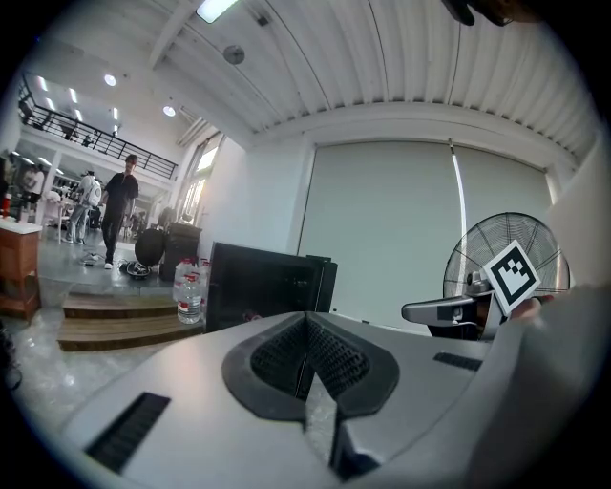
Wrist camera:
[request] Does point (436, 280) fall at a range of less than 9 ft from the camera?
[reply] Yes.
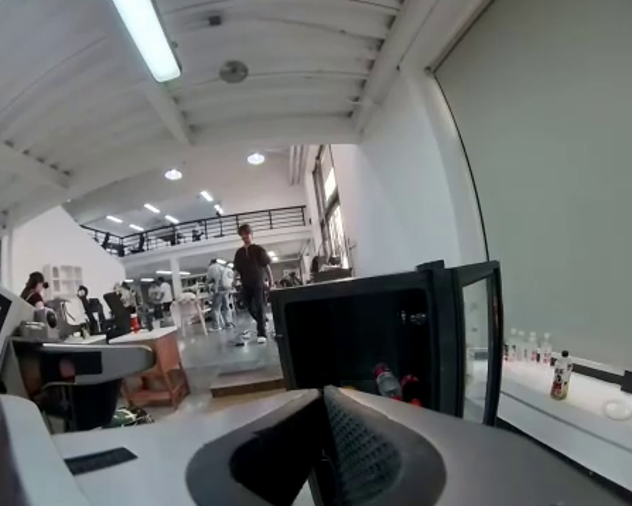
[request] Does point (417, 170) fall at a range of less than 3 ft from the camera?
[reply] No.
